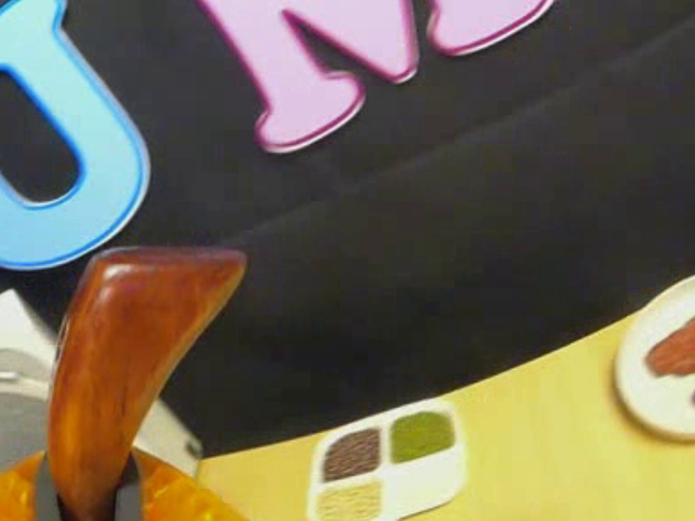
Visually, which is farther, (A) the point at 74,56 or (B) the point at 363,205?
(B) the point at 363,205

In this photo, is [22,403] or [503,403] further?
[503,403]

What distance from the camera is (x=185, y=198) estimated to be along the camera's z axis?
590 millimetres

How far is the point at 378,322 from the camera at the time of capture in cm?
69.5

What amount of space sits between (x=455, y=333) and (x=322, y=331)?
0.169 metres

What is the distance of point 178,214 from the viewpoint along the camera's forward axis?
0.598 metres

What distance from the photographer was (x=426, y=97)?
0.569m

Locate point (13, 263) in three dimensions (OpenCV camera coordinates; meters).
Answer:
(-0.386, 0.009, 0.592)

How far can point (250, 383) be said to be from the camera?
28.29 inches

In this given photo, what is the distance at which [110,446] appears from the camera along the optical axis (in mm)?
103

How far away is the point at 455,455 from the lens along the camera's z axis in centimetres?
54.0

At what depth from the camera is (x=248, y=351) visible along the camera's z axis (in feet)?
2.277

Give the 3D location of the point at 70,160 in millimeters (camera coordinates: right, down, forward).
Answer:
(-289, -120, 550)

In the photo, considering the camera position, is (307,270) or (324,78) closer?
(324,78)

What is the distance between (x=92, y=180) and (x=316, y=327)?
325mm

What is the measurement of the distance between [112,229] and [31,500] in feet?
1.782

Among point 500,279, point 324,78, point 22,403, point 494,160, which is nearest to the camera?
point 22,403

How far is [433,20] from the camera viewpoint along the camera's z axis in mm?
531

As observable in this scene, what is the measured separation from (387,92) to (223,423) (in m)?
0.511

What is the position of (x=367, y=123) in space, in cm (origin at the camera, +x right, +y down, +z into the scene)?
(2.6, -15.3, 57.5)

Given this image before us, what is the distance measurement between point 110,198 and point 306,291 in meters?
0.252

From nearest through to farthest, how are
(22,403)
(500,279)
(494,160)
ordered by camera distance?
(22,403), (494,160), (500,279)

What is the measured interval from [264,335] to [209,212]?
18.6 cm
